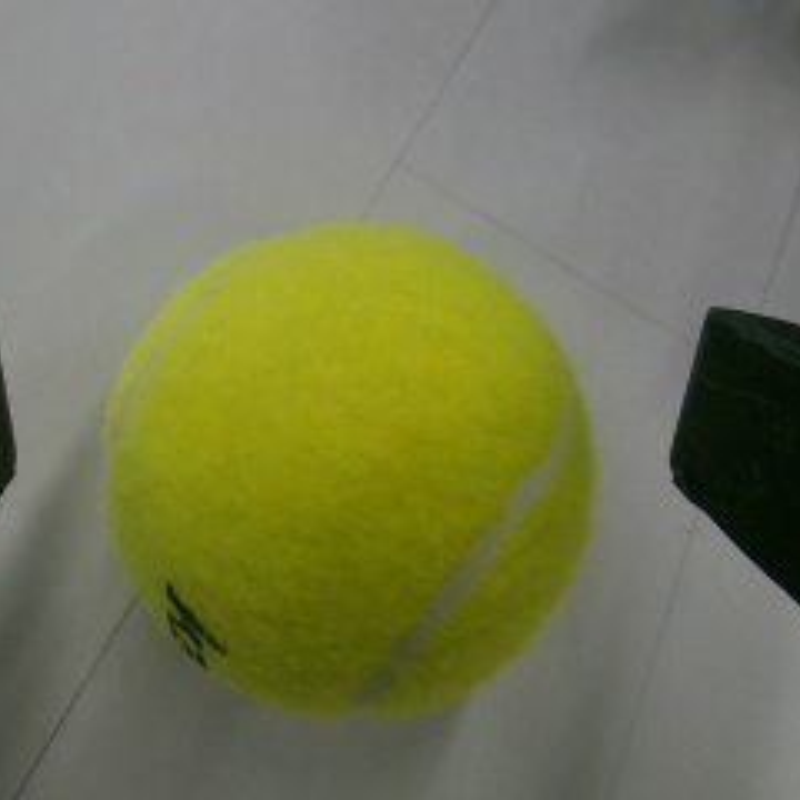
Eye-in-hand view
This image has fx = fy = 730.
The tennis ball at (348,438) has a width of 59 millimetres.
